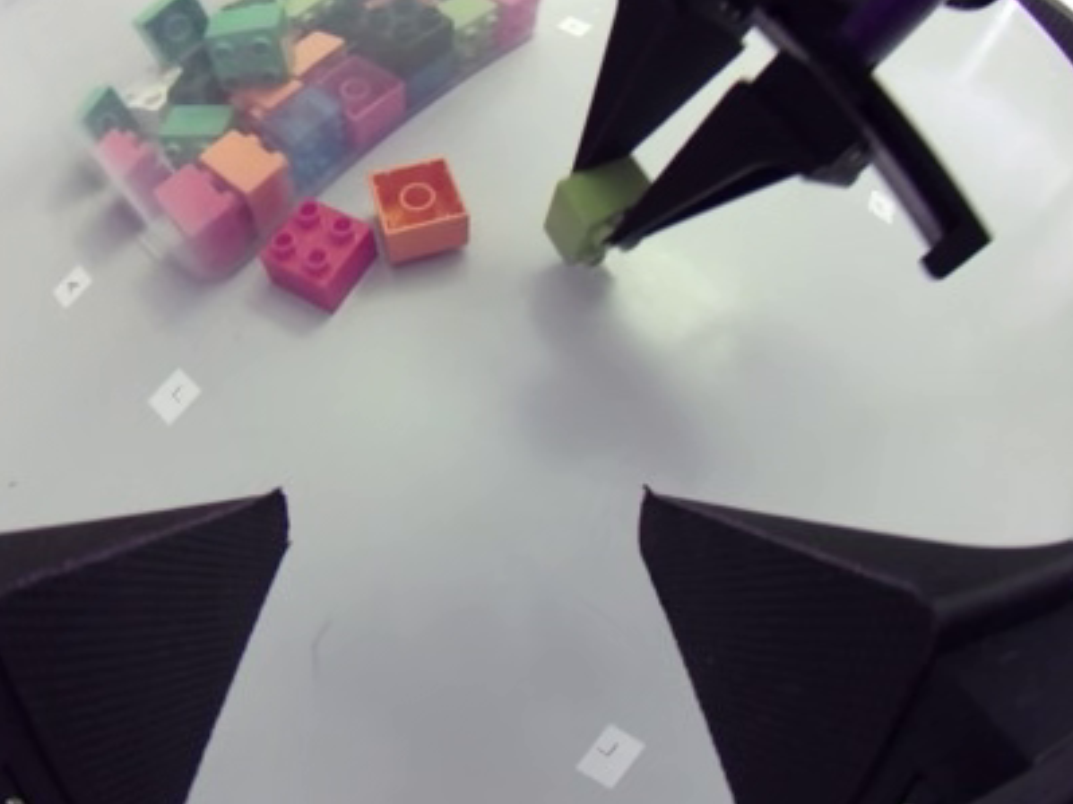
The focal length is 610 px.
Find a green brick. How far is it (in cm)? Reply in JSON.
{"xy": [587, 208], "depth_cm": 19.1}
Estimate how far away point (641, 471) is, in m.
0.200
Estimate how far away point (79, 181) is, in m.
0.263
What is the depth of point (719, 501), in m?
0.195
